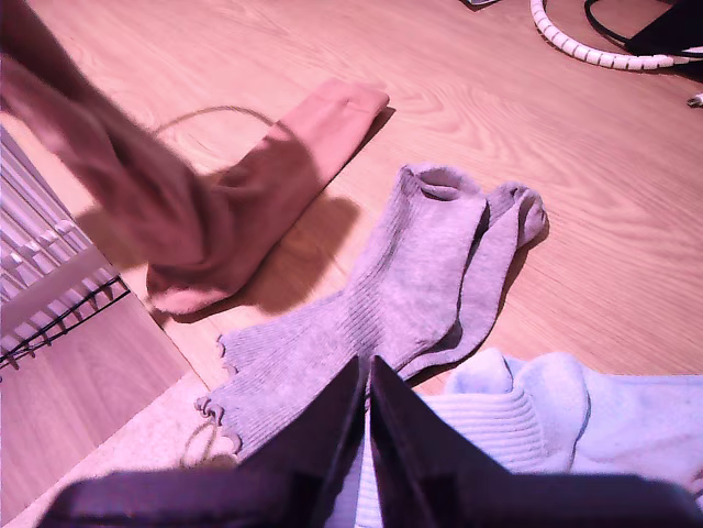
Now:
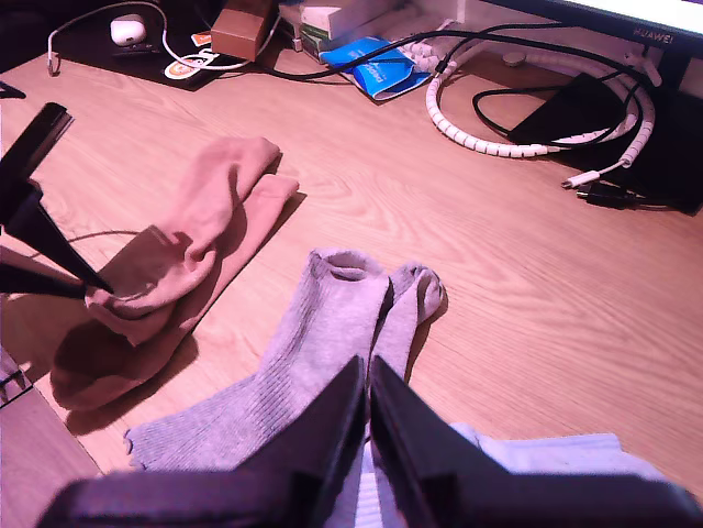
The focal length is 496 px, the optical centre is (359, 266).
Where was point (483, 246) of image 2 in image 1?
[592, 169]
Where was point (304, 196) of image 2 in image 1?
[393, 111]
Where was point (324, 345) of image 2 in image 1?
[414, 265]
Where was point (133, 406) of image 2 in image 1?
[224, 313]
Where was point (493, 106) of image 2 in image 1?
[609, 11]
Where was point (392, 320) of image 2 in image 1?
[487, 243]
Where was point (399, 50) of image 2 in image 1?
out of view
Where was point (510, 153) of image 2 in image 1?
[627, 65]
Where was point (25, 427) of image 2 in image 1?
[112, 334]
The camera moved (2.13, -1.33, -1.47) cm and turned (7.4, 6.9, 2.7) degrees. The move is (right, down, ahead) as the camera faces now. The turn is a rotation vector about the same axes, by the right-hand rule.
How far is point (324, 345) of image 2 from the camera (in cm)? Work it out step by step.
Match in image 1: (414, 265)
Lens distortion: small
Corrected for the turn = (414, 265) rotated by (-7.4, -6.9, -2.7) degrees = (356, 328)
Parallax in x = 356 - 324 = 32 px
Pixels from centre = 356 - 359 = -3 px
Depth = (focal length * move right - pixels from centre * move ahead) / parallax = (496 * 2.13 - (-3) * (-1.47)) / 32 = (1056.48 - 4.41) / 32 = 1052.07 / 32 = 32.9 cm
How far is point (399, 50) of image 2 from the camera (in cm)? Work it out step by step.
Match in image 1: out of view, so can't triangulate
Depth ~ 59.5 cm
